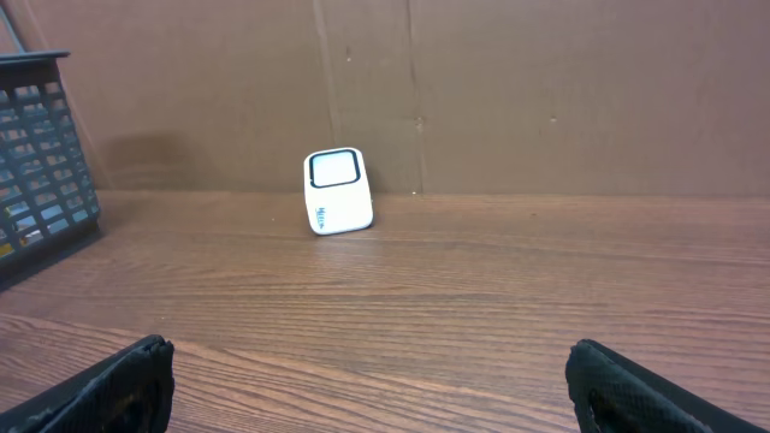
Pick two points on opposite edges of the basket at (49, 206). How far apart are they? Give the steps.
Actual size ≈ 27.8 cm
Edges: (49, 52), (49, 251)
Size in pixels = 251 - 52 = 199 px
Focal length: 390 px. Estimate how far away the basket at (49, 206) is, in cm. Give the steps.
Distance = focal length · actual size / size in pixels = 390 · 27.8 / 199 = 54.5 cm
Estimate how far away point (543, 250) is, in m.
0.453
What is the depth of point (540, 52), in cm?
50.6
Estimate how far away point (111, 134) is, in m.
0.839
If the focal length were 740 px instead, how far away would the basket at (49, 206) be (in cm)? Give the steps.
Distance = focal length · actual size / size in pixels = 740 · 27.8 / 199 = 103.4 cm
